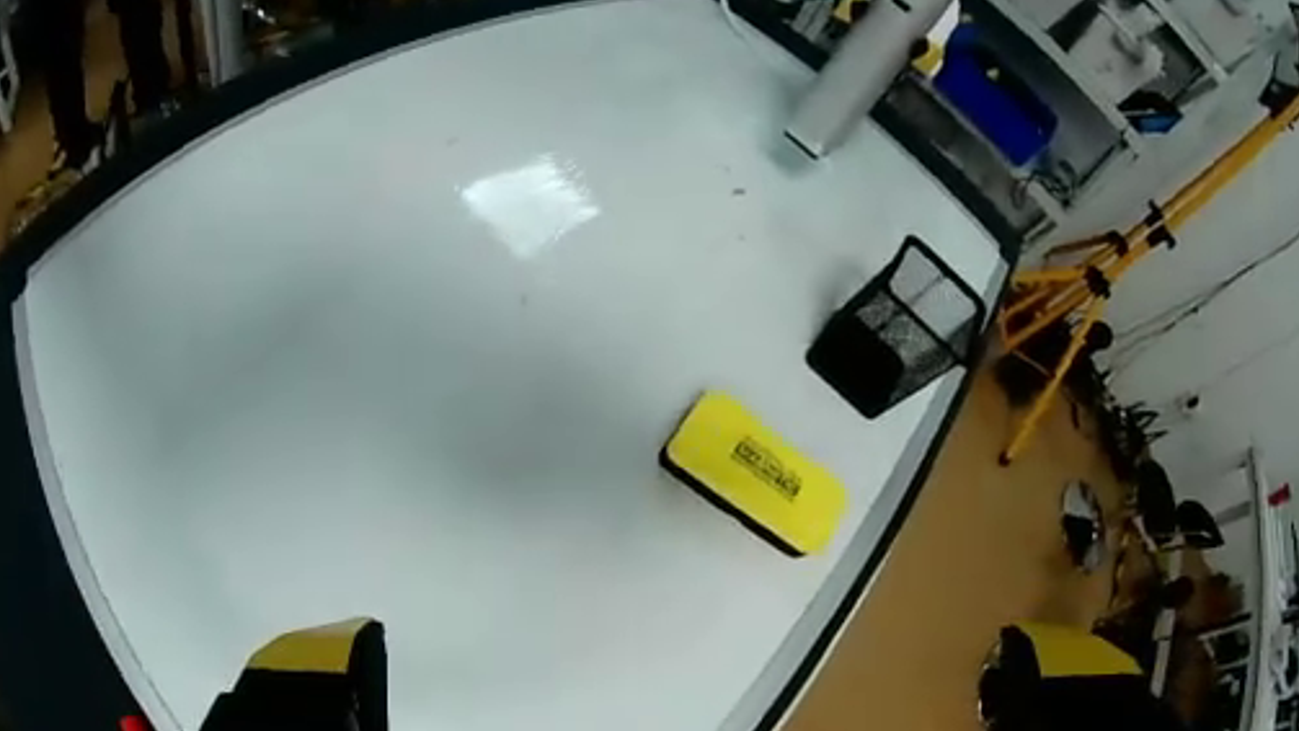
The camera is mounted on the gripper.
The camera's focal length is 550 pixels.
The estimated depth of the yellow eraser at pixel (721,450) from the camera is 30 cm.
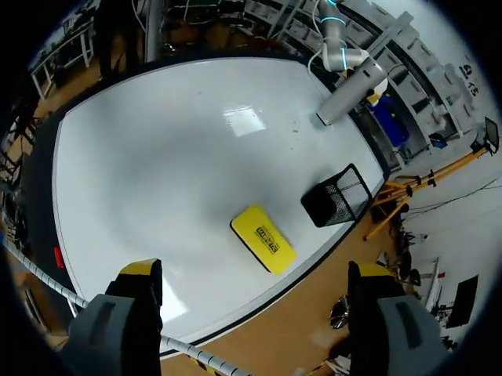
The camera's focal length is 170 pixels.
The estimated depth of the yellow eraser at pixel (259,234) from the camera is 23 cm.
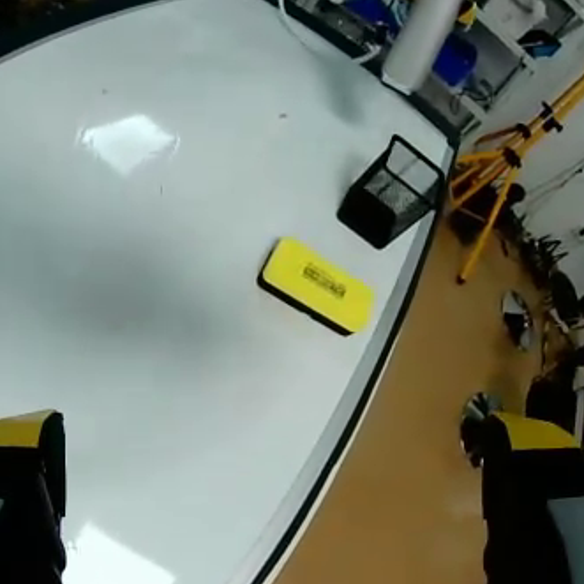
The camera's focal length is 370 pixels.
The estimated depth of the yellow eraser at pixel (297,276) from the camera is 33 cm.
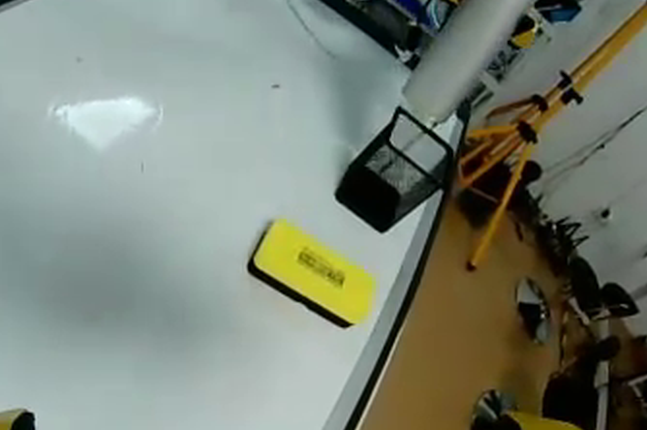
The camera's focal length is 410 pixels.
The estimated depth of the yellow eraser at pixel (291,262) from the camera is 33 cm.
